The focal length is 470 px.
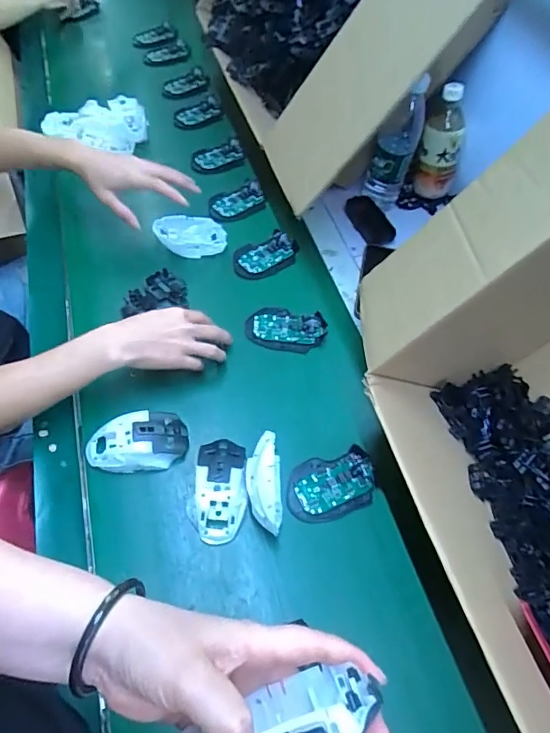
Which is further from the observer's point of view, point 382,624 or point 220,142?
point 220,142

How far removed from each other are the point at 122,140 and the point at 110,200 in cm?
20.4

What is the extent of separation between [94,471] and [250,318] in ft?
0.966

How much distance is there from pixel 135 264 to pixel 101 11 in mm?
903

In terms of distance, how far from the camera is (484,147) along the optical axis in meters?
0.821

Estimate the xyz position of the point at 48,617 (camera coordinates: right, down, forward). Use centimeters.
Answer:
(-12.2, 13.5, 25.4)

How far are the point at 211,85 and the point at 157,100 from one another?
12.1cm

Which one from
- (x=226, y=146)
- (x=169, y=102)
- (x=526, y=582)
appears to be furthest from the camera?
(x=169, y=102)

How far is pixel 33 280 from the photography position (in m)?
0.888

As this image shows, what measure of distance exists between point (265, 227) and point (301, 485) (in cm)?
44.5

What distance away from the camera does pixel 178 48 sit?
44.38 inches

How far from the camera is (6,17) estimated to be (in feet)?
3.376

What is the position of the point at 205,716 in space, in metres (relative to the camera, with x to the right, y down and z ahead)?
(-0.031, 0.157, 0.212)

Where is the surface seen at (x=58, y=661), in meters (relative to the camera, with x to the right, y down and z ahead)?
(-0.118, 0.160, 0.257)

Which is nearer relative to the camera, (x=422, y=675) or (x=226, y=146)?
(x=422, y=675)

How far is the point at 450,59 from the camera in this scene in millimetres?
704

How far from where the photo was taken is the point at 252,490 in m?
0.508

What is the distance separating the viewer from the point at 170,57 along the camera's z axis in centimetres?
111.8

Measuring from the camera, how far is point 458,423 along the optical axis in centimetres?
57.1

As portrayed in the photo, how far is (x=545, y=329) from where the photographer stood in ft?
1.849

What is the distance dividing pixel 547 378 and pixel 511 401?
0.051 meters

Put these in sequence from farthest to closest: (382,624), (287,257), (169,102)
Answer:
(169,102) → (287,257) → (382,624)

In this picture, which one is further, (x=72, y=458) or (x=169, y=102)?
(x=169, y=102)
